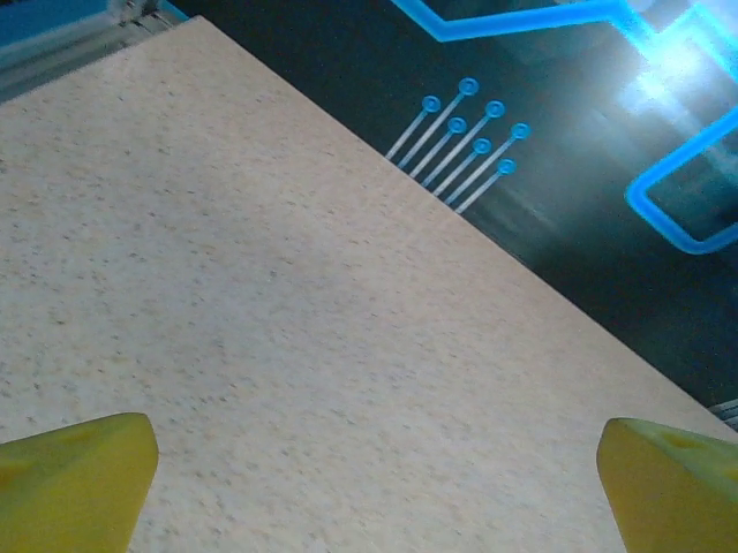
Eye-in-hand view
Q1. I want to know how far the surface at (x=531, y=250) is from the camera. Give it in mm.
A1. 570

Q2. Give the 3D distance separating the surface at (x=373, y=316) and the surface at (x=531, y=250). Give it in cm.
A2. 27.5

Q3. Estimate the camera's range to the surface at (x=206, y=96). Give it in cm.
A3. 42.7

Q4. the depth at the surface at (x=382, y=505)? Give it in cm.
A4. 31.0

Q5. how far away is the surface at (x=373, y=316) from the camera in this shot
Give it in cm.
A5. 39.7

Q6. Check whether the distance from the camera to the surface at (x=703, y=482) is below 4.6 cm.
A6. no

